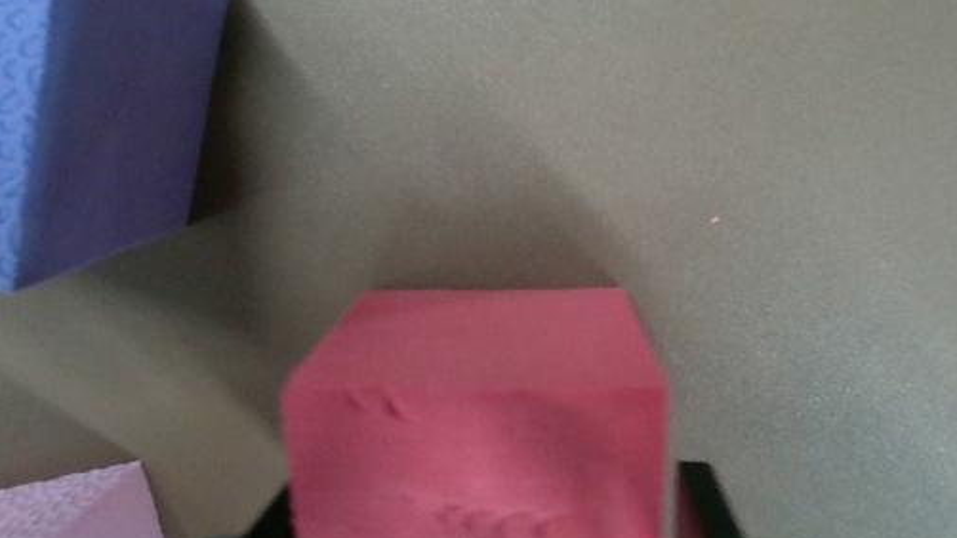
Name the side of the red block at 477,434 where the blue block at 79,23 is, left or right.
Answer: left
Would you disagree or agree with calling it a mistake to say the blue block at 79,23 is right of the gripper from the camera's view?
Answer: agree
